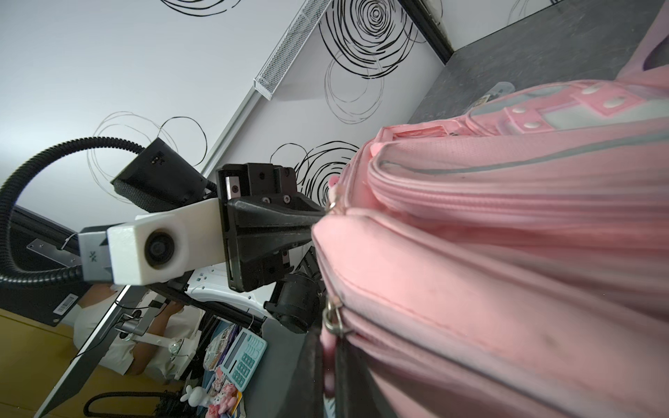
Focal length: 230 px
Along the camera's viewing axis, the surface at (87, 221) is 58.5 cm out.
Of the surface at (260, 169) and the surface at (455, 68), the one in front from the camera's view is the surface at (260, 169).
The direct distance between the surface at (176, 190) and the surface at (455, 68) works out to 74.3 cm.
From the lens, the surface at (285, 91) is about 65.9 cm away.
